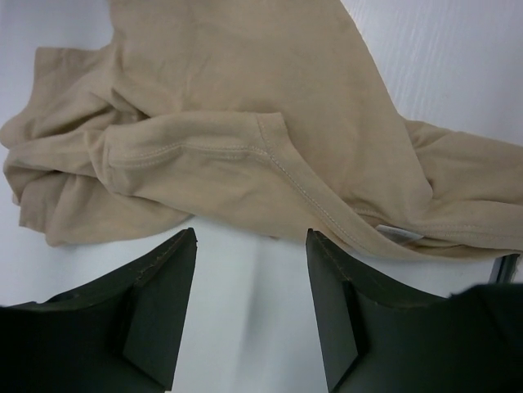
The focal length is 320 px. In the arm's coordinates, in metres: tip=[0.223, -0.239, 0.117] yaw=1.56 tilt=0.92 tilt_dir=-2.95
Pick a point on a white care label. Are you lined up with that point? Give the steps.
White care label: at (402, 237)
Spot straight below the gripper: (286, 224)
Offset right in the image ≈ 0.080 m
Offset up in the image ≈ -0.008 m
Image right, in the arm's axes = (cos(yaw), sin(yaw)) = (cos(1.56), sin(1.56)) = (0.011, 1.000)
Image up, in the arm's axes = (-sin(yaw), cos(yaw)) = (-1.000, 0.011)
Move = offset right × image right + offset up × image up = 0.080 × (0.011, 1.000) + (-0.008) × (-1.000, 0.011) = (0.009, 0.080) m
New position = tip + move = (0.223, -0.239) + (0.009, 0.080) = (0.232, -0.159) m
Distance to move = √(0.009² + 0.080²) = 0.081 m
Lined up (within 0.02 m)? 0.081 ≥ 0.02, so no
